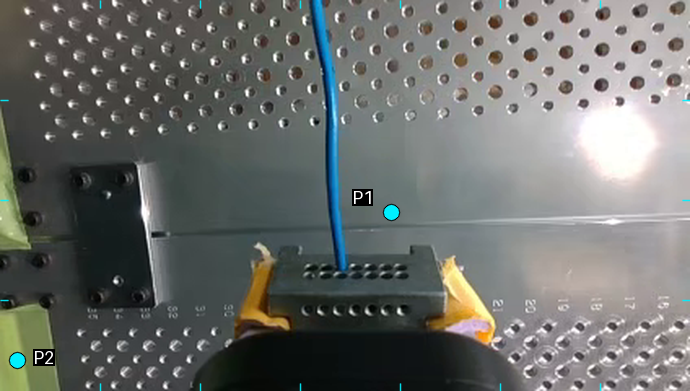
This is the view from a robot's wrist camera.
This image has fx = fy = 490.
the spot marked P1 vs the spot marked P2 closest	The spot marked P1.
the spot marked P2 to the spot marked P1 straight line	30cm.
